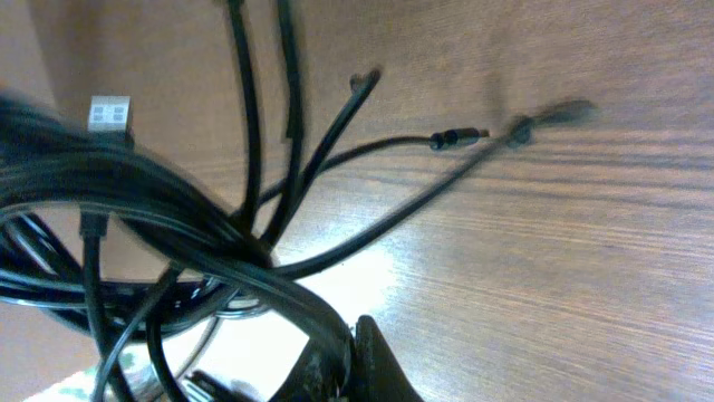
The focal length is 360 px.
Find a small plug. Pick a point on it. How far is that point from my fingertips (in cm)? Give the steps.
Where the fingertips would meet: at (353, 333), depth ≈ 9.5 cm
Small plug: at (460, 137), depth ≈ 22.4 cm
Ahead = object depth − fingertip depth = 22.4 − 9.5 = 12.9 cm
Right of the fingertips ≈ 6.6 cm
Down from the fingertips ≈ -7.3 cm
Straight-line distance = √(ahead² + right² + down²) = √(12.9² + 6.6² + (-7.3)²) = 16.2 cm
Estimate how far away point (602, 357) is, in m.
0.207
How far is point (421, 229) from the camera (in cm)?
26.3
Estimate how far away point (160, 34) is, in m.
0.418
